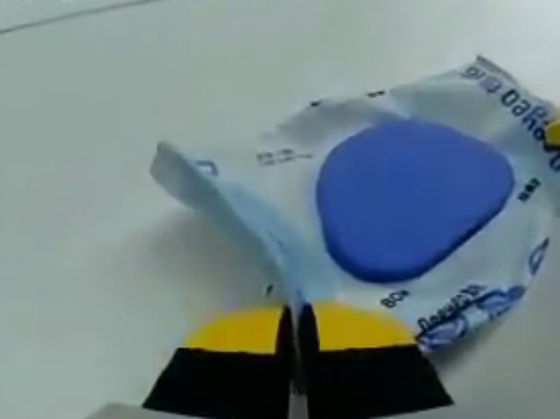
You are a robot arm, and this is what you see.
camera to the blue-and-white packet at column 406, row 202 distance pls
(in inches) Approximately 6.6in.
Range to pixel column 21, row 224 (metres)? Approximately 0.169m.
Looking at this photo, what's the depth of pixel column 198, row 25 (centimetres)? Approximately 26.7cm.
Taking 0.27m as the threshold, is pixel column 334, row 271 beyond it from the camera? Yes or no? No.
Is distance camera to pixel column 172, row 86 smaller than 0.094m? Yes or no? No.
